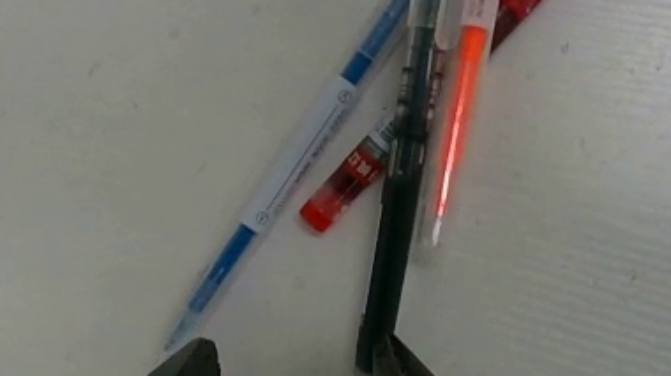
If the picture were reflected across its vertical centre line, is the blue pen @ [325, 115] then to the right or left of the orange pen @ [467, 80]?
right
If the frame were rotated by one half-turn, where would the blue pen @ [325, 115] sit relative to the orange pen @ [467, 80], right or left?
right
